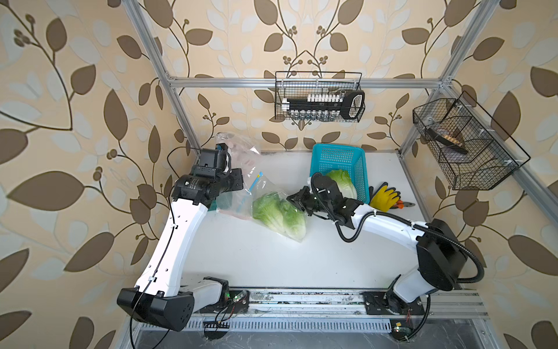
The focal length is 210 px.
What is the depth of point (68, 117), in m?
0.54
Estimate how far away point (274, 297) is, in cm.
77.0
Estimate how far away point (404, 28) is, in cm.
78.8
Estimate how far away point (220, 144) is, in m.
0.65
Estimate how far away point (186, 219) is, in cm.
43.6
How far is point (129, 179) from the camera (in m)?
0.74
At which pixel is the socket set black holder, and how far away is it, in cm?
(350, 104), 85.3 cm
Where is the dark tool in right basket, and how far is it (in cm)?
(452, 142), 75.6 cm
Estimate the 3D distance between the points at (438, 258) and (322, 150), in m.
0.77
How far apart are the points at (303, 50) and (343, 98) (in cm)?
25.2
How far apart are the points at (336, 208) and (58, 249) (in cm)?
72.7
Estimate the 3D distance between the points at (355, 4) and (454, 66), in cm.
47.8
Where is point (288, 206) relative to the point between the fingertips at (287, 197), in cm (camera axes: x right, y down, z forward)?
0.3, 3.6, 0.7
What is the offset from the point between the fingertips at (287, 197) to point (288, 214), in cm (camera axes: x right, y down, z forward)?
0.4, 6.2, -0.1
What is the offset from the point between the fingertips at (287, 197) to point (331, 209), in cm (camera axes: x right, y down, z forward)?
13.3, 1.5, -17.4
